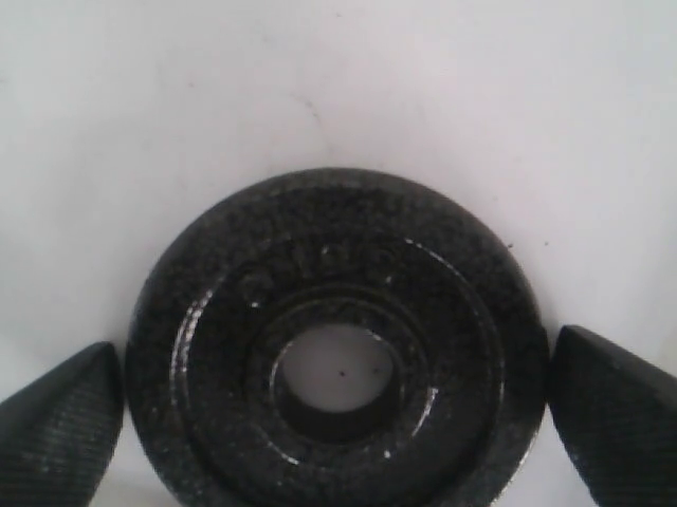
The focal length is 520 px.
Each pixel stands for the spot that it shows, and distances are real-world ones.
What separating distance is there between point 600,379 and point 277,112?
7.9 centimetres

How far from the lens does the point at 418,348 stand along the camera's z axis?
0.110 meters

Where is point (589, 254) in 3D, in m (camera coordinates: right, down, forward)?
(0.053, 0.004, 0.110)

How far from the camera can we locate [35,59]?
0.104 metres

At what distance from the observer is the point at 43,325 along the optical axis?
114mm

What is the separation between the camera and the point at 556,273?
0.112m

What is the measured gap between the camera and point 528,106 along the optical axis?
0.106 meters

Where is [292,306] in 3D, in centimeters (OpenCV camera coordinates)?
(-0.9, 1.5, 10.8)

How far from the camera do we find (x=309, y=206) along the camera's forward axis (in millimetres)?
103

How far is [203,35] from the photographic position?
103 millimetres

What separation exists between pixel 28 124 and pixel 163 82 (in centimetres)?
2.9

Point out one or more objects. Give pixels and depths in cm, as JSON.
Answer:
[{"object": "black plate", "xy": [456, 316], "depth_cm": 10.9}]

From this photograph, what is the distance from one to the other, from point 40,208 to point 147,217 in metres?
0.022

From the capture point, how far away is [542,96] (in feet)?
0.346

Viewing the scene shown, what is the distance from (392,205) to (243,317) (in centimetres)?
3.8
